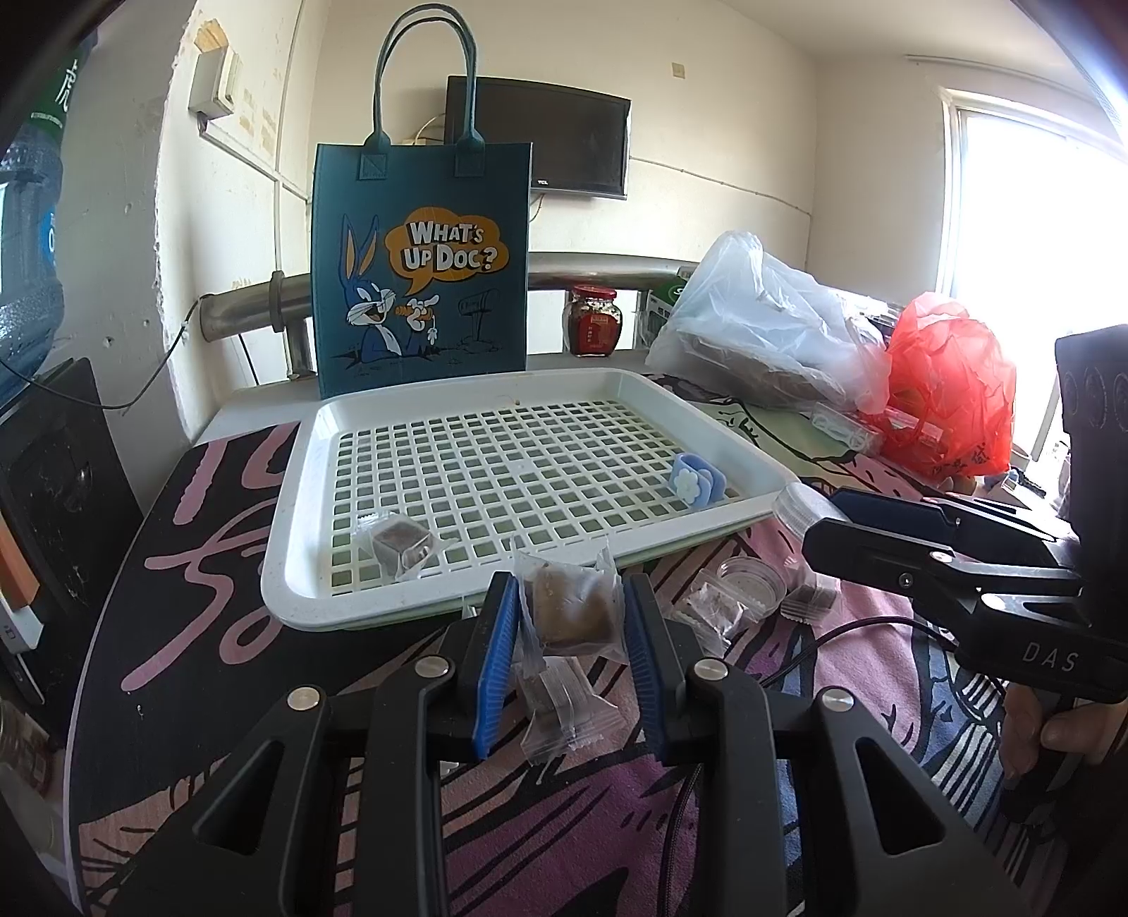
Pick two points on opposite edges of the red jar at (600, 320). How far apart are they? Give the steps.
True size: about 8.5 cm
Endpoints: (563, 320), (622, 320)
Apparent size = 622 - 563 = 59 px
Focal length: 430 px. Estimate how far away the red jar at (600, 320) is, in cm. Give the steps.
Distance = focal length * true size / apparent size = 430 * 8.5 / 59 = 61.9 cm
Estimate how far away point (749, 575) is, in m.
0.227
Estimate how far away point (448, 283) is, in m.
0.459
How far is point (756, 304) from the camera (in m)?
0.455
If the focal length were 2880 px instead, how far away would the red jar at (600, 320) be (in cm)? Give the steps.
Distance = focal length * true size / apparent size = 2880 * 8.5 / 59 = 414.9 cm
